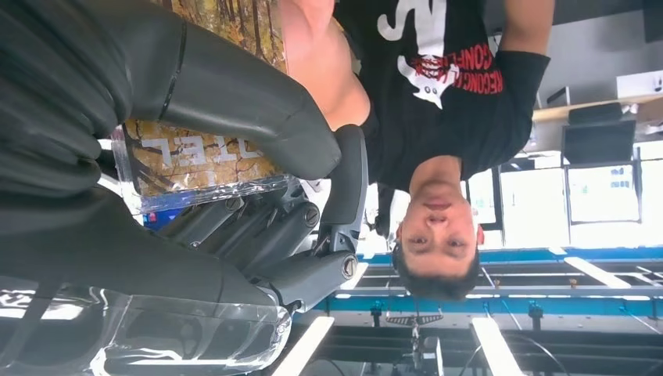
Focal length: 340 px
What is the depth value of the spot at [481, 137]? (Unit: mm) 660mm.
